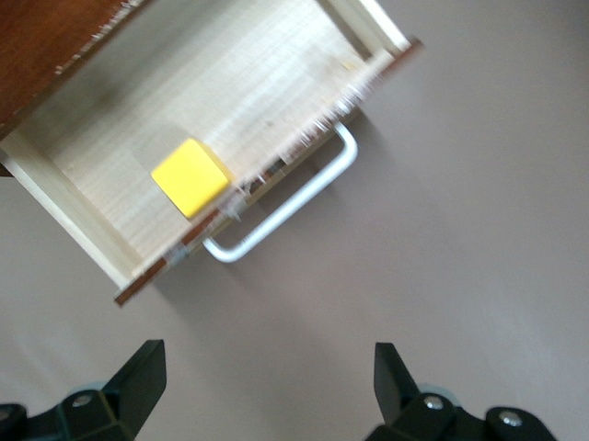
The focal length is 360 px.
Which is positioned closer to the gripper's fingertips, the smooth white handle or the drawer at x=254, y=78?
a: the smooth white handle
b: the drawer
a: the smooth white handle
To be placed on the drawer at x=254, y=78, does the yellow block at x=193, y=176 have to go down or up in the frame?
a: down
b: up
b: up
Going by the photo, to move the yellow block at x=193, y=176 to where the smooth white handle is, would you go right or left?
a: left
b: right
b: right
